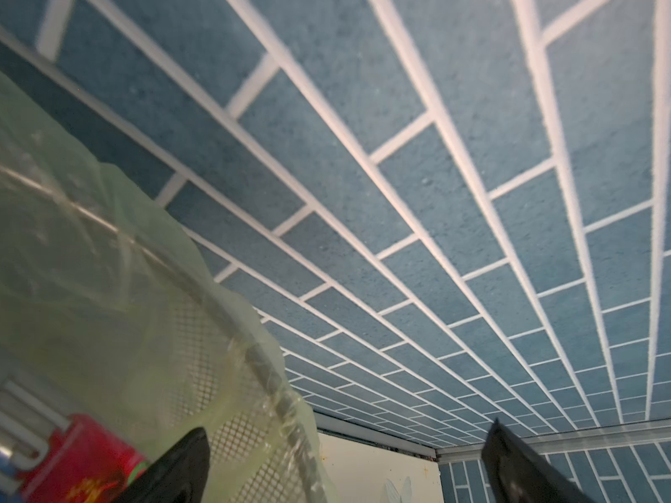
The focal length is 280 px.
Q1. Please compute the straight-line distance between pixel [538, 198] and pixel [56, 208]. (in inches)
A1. Just about 8.7 inches.

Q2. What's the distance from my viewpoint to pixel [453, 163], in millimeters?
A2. Roughly 156 millimeters from the viewpoint.

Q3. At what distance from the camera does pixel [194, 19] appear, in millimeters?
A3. Pixel [194, 19] sits about 119 millimeters away.

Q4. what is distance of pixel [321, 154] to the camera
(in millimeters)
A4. Somewhere near 155 millimeters.

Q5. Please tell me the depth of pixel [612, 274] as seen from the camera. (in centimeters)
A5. Close to 21.4 centimeters.

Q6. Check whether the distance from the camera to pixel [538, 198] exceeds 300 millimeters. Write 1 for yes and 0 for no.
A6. 0

